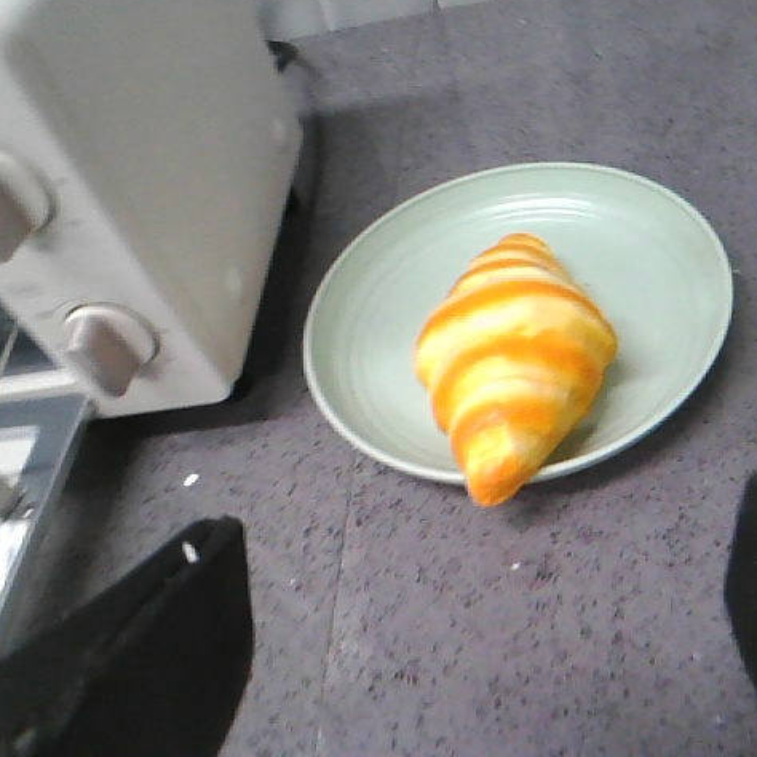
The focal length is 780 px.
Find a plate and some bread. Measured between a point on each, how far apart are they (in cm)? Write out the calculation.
Plate: at (634, 245), depth ≈ 38.8 cm
Bread: at (516, 348), depth ≈ 29.7 cm
Gap in the image plane ≈ 8.2 cm
Depth gap = 38.8 - 29.7 = 9.1 cm
Distance = sqrt(gap in the image plane^2 + depth gap^2) = sqrt(8.2^2 + 9.1^2) = 12.2 cm
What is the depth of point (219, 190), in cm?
36.1
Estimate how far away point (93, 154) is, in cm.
27.0
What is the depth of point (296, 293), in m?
0.437
